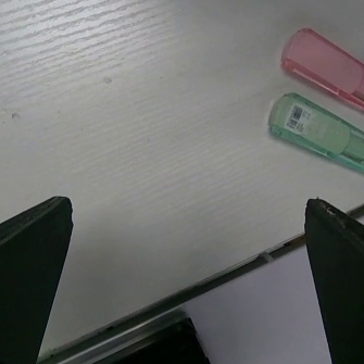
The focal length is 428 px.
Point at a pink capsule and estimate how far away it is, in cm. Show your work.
Location: (342, 75)
Endpoints: (332, 95), (356, 58)
Size in pixels = sqrt((356 - 332)^2 + (95 - 58)^2) = 44 px
True size ≈ 2.6 cm
Distance = focal length * true size / size in pixels = 428 * 2.6 / 44 = 25.3 cm
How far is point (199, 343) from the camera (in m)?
0.263
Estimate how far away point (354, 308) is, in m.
0.099
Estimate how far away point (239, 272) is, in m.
0.268
